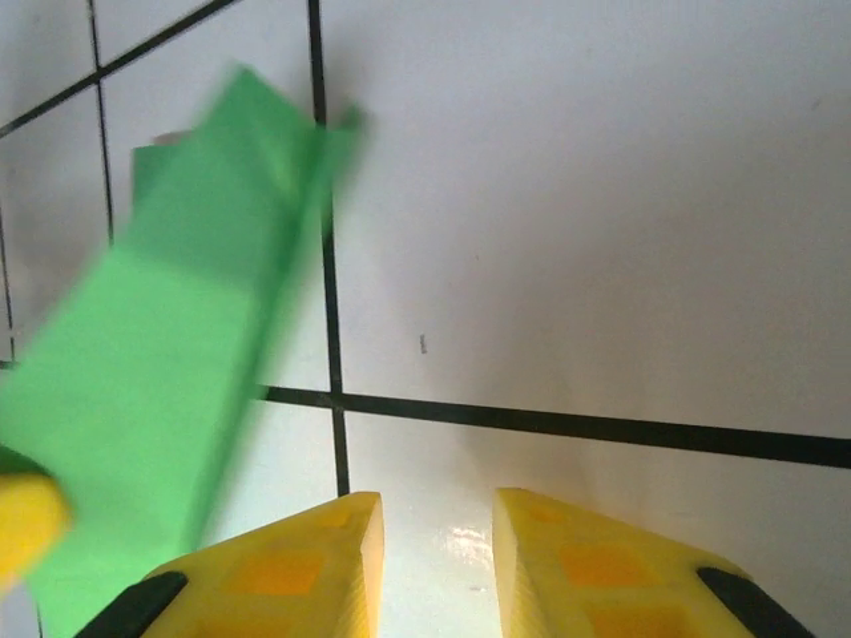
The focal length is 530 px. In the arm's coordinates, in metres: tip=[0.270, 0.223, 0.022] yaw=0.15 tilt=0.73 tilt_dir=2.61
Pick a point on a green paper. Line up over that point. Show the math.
Green paper: pixel (128, 398)
Where the gripper would land: (469, 498)
Error right in the image ≈ -0.086 m
Error up in the image ≈ 0.016 m
Image right, in the arm's axes = (cos(yaw), sin(yaw)) = (cos(0.15), sin(0.15)) = (0.989, 0.149)
Image up, in the arm's axes = (-sin(yaw), cos(yaw)) = (-0.149, 0.989)
Move = error right · image right + error up · image up = -0.086 · (0.989, 0.149) + 0.016 · (-0.149, 0.989) = (-0.087, 0.003) m
Target = tip + move = (0.270, 0.223) + (-0.087, 0.003) = (0.183, 0.226) m
Distance to move = √((-0.087)² + 0.003²) = 0.087 m
Already lined up (within 0.02 m)? 0.087 ≥ 0.02, so no
